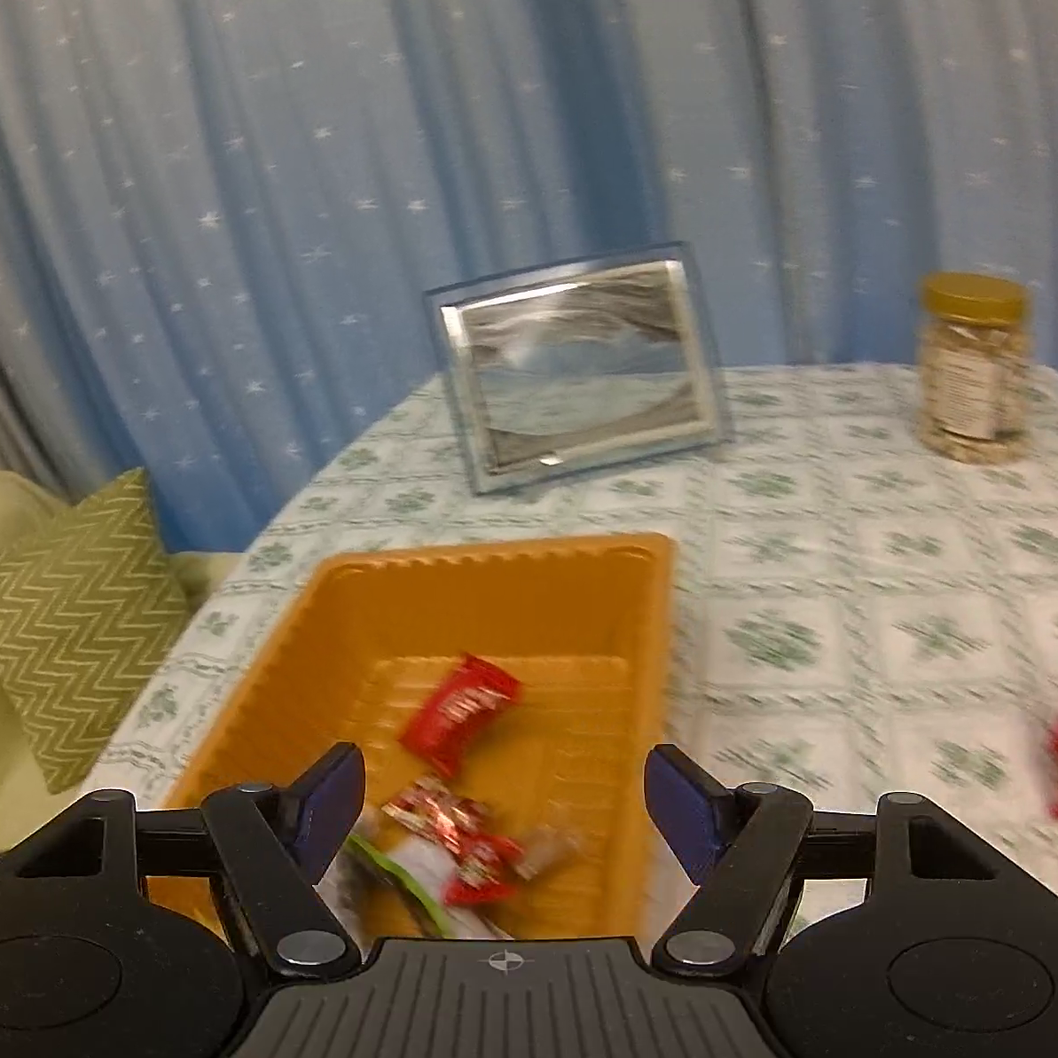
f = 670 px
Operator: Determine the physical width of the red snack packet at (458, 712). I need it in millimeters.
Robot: 30 millimeters
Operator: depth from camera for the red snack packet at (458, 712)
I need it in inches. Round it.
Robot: 12 inches
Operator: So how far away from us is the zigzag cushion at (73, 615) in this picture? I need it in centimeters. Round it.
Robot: 81 centimeters
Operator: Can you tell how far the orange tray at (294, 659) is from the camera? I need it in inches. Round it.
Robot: 14 inches
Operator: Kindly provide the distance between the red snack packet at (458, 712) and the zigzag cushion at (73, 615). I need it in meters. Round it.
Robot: 0.78 meters
